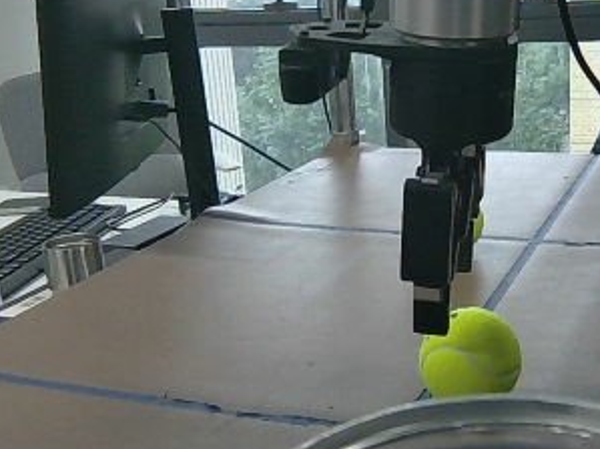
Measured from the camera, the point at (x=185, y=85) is 123.7 centimeters away.
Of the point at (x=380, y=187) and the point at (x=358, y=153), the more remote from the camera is the point at (x=358, y=153).
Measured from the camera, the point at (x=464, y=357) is 58.3 centimeters away.
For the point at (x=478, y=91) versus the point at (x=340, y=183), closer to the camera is the point at (x=478, y=91).
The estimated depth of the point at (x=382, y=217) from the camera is 107.2 centimeters.
